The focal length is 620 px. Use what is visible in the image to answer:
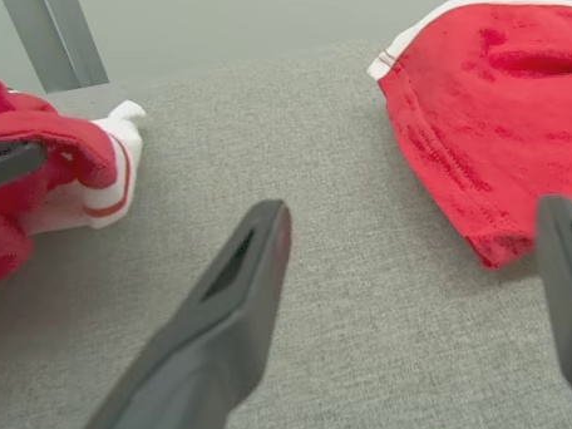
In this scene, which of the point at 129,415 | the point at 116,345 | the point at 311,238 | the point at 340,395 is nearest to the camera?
the point at 129,415

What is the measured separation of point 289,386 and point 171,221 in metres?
0.11

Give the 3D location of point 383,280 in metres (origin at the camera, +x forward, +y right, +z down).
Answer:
(0.248, 0.039, 0.027)

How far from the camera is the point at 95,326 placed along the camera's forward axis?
25.6cm

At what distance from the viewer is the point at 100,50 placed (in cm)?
74.3

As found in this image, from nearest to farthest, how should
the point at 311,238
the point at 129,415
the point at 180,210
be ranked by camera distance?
1. the point at 129,415
2. the point at 311,238
3. the point at 180,210

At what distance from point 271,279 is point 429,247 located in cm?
17.2

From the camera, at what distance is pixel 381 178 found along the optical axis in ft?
0.98

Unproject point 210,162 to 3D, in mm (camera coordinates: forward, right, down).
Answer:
(333, -38, -27)

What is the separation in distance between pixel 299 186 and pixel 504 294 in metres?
0.12

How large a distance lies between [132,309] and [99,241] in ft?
0.16

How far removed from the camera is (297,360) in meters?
0.23

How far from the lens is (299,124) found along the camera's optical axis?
0.35 metres

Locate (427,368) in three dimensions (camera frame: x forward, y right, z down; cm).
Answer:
(21.5, 4.9, 5.4)

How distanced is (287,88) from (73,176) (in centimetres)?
19.0

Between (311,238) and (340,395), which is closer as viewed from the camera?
(340,395)

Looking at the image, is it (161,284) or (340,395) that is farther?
(161,284)

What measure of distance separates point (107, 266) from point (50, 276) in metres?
0.02

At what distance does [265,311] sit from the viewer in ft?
0.31

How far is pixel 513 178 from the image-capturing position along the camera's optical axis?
0.769 ft

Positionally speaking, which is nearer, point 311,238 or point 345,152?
point 311,238

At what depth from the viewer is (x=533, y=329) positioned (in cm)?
21.9

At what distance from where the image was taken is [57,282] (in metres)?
0.28
